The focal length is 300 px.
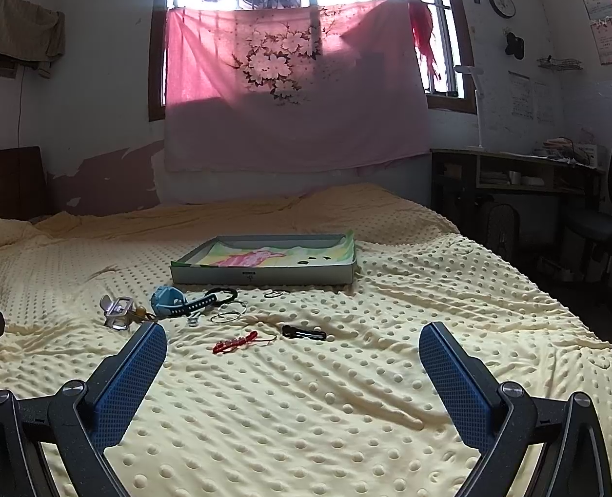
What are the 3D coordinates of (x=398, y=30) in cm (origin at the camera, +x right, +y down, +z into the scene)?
(50.3, -112.6, 120.8)

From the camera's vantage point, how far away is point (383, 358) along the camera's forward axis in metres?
0.313

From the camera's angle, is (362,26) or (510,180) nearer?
(510,180)

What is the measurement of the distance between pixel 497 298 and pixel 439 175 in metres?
1.094

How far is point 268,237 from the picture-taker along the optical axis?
29.90 inches

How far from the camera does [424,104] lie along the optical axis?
1294 millimetres

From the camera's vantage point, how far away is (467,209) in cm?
112.3

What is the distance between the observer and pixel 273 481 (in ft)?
0.559

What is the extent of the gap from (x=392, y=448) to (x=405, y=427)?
0.089 ft

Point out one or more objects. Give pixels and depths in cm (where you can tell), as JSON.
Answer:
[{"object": "pink floral cloth", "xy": [293, 90], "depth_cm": 130.7}, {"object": "round wall clock", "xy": [503, 4]}, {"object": "dark cluttered desk", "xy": [517, 178], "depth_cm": 111.2}]

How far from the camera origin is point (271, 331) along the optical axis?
386 mm

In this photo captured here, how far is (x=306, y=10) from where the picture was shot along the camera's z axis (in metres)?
1.188

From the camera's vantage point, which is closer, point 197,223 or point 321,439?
point 321,439

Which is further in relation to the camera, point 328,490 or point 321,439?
point 321,439

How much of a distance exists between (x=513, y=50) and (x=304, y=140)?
1411mm

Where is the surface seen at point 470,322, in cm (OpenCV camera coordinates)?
(23.3, 10.5, 36.9)

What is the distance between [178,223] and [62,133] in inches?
43.43

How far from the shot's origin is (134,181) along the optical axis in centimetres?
142.3
